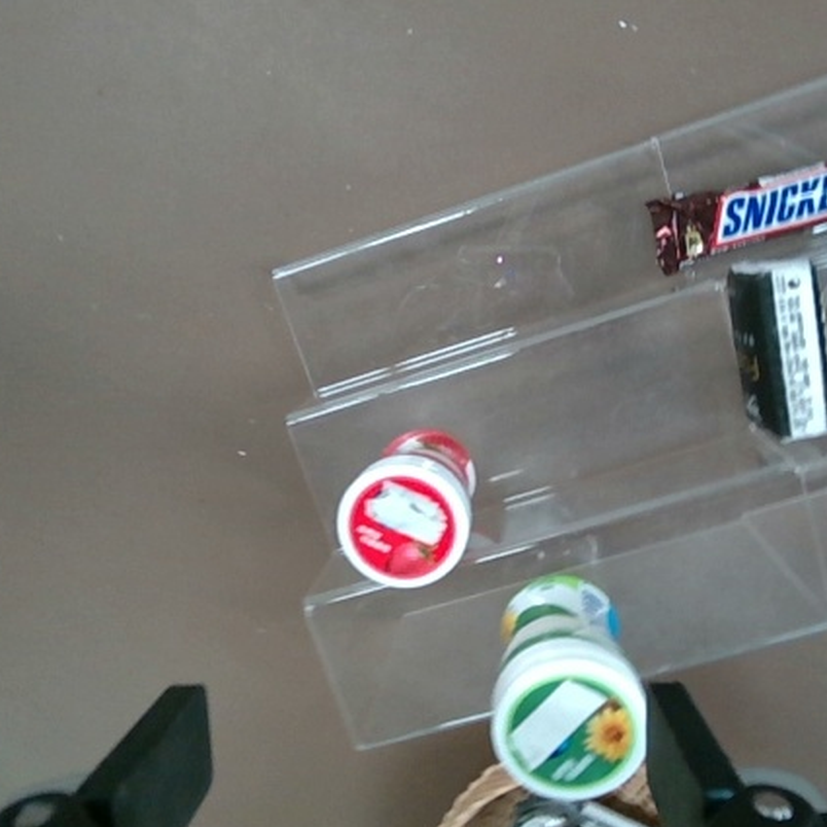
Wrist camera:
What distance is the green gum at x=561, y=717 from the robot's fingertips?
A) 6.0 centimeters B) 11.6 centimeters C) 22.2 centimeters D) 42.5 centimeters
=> B
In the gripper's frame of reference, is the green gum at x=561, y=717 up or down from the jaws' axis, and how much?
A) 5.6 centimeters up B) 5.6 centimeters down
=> B
